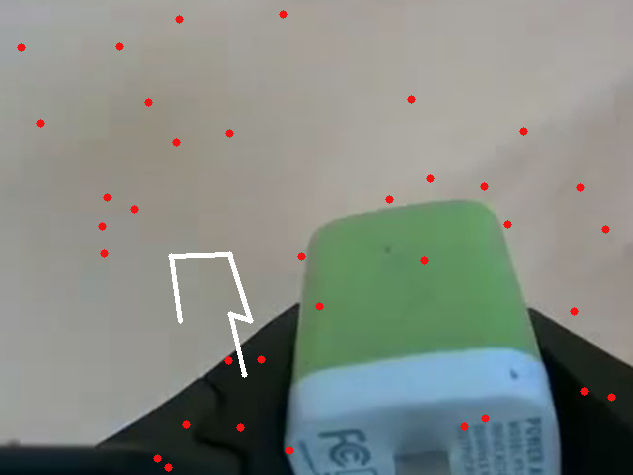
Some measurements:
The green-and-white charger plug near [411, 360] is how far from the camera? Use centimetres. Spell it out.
seven centimetres
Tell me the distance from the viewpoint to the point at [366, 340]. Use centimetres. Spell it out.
seven centimetres
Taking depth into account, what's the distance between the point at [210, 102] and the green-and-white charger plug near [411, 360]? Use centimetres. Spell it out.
eight centimetres
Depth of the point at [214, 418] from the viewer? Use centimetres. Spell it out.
seven centimetres
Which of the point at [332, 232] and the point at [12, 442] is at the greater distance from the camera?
the point at [12, 442]
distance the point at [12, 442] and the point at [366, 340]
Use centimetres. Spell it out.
nine centimetres
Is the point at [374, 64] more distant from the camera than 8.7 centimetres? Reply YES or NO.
YES
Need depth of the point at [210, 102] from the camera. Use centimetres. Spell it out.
twelve centimetres
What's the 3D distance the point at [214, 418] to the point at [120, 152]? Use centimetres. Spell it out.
seven centimetres
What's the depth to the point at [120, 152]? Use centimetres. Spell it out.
twelve centimetres
